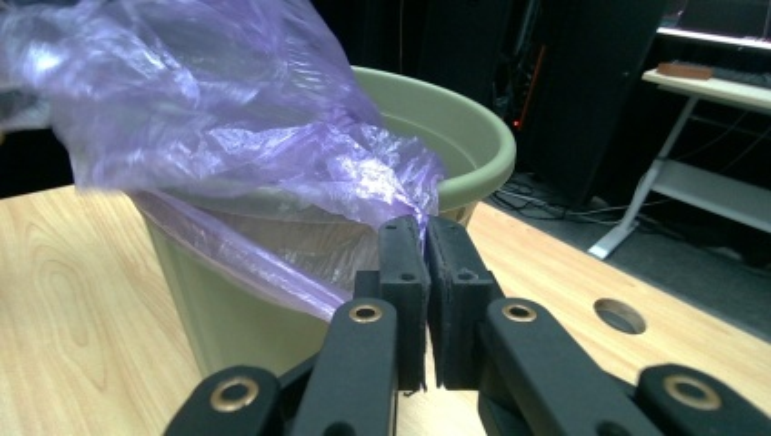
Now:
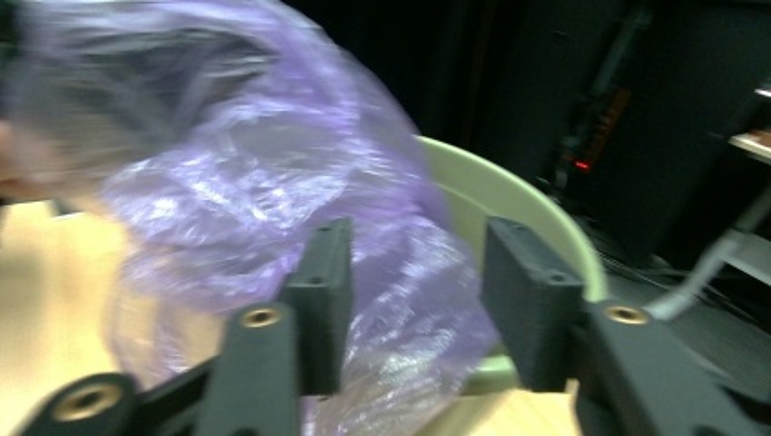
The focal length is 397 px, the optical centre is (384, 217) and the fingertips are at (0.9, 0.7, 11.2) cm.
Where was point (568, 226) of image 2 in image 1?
[497, 123]
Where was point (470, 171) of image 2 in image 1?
[407, 93]
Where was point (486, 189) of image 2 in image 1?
[424, 108]
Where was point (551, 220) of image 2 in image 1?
[483, 120]
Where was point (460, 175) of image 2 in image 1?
[397, 99]
